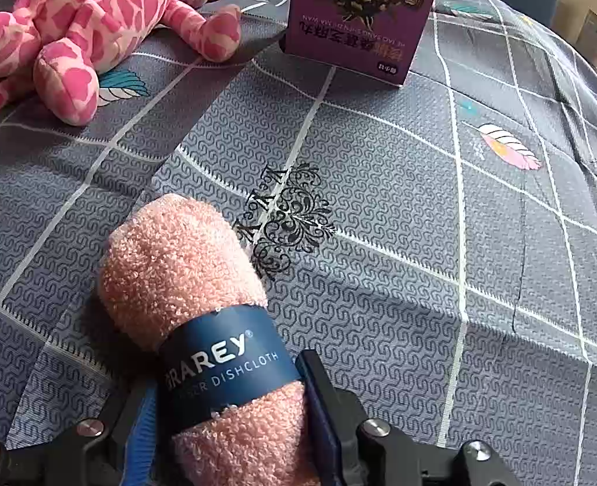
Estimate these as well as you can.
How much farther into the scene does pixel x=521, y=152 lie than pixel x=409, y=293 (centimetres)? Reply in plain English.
It's 10.1 centimeters deeper.

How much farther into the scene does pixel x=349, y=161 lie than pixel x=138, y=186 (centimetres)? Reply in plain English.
It's 4.1 centimeters deeper.

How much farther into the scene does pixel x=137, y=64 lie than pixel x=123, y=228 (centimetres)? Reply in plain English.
It's 11.0 centimeters deeper.

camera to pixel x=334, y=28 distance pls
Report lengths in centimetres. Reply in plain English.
Approximately 23.7 centimeters.

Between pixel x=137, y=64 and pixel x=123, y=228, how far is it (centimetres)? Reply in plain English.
About 17.7 centimeters apart.

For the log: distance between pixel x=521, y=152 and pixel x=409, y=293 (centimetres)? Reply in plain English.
I get 20.2 centimeters.

